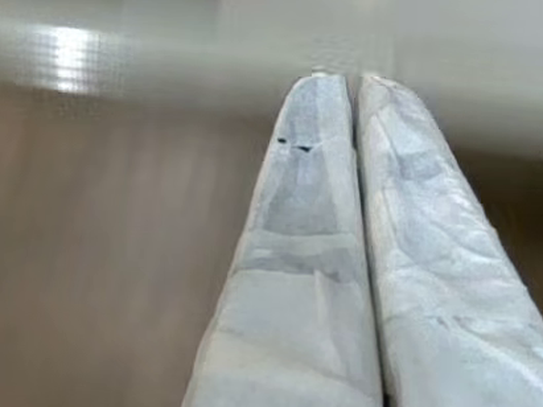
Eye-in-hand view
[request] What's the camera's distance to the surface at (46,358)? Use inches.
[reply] About 36.6 inches.
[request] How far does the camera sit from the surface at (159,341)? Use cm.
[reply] About 91.0 centimetres.
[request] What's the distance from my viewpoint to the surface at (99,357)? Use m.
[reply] About 0.920 metres.
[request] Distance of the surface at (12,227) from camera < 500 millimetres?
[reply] No.
